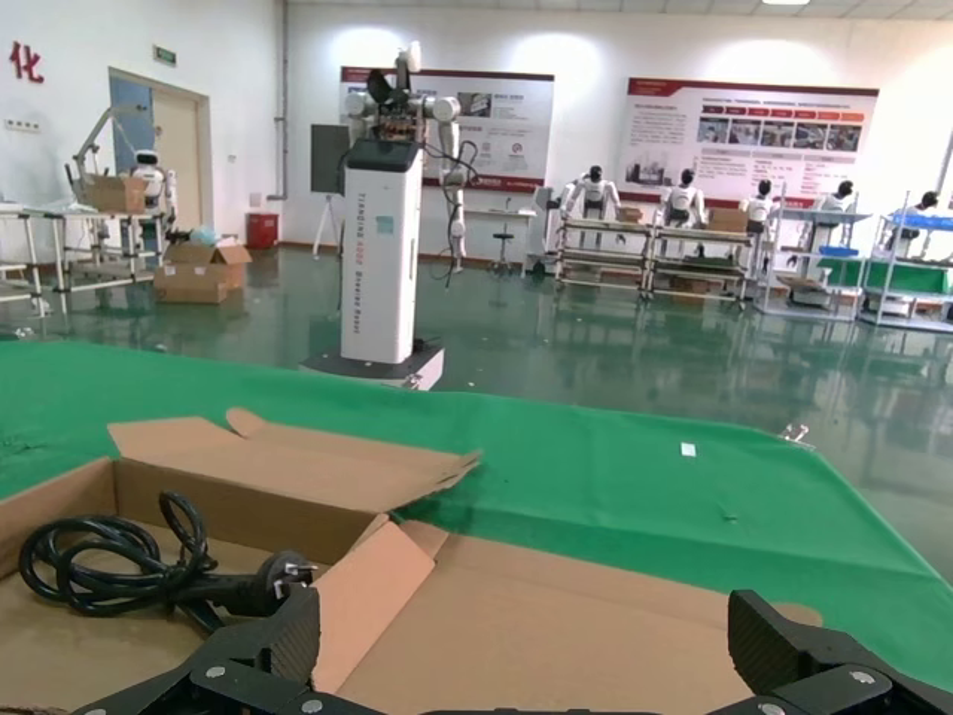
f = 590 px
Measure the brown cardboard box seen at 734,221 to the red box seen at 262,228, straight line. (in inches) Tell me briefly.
Estimated: 205.5 in.
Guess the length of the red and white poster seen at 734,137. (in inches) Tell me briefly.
About 97.4 in, I think.
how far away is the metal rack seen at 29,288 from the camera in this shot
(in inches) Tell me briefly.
Approximately 173.8 in.
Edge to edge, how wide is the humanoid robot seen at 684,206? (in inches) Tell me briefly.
About 16.6 in across.
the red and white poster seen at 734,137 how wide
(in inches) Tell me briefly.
It measures about 44.9 in.
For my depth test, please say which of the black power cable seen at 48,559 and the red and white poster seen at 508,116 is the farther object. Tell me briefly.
My answer is the red and white poster.
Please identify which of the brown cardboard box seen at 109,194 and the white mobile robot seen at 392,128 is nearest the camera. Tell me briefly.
The nearer one is the white mobile robot.
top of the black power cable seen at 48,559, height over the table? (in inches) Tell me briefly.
It reaches 2.5 in.
